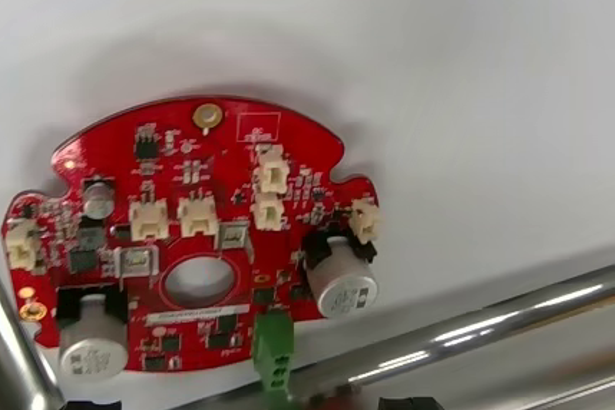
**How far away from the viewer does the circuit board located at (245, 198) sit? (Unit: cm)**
Approx. 13.4 cm

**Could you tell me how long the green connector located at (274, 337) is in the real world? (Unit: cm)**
Approx. 2.4 cm

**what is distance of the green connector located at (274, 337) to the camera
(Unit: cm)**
Approx. 15.4 cm

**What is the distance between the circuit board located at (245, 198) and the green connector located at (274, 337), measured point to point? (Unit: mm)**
Approx. 45 mm

